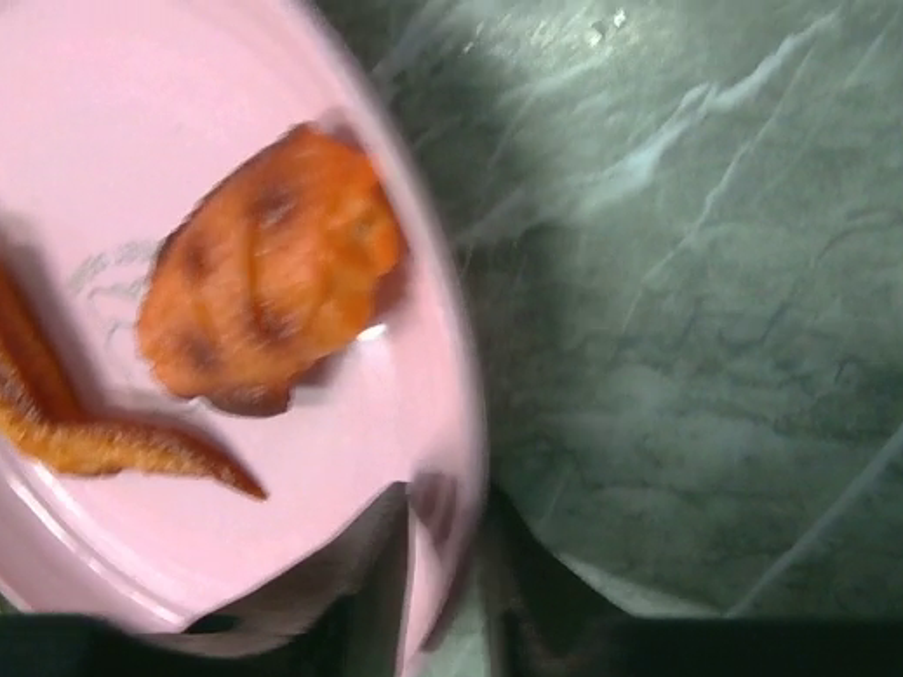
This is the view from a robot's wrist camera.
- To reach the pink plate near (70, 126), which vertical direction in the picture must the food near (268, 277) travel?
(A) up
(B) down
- (A)
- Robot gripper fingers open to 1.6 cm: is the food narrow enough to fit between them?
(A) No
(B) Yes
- (A)
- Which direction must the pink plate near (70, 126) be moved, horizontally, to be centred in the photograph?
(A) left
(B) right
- (B)
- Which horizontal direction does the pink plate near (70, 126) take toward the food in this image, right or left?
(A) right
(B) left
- (A)
